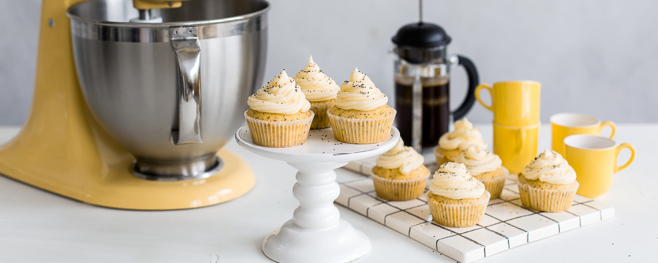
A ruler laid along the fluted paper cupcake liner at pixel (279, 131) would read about 6.0 cm.
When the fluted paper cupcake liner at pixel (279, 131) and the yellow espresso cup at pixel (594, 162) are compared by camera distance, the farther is the yellow espresso cup.
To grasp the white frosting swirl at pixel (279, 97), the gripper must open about 6.0 cm.
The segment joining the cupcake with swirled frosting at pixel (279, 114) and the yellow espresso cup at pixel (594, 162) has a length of 41.7 cm.
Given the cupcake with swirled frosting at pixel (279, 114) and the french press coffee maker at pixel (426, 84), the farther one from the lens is the french press coffee maker.
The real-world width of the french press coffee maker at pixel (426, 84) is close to 11.5 cm.
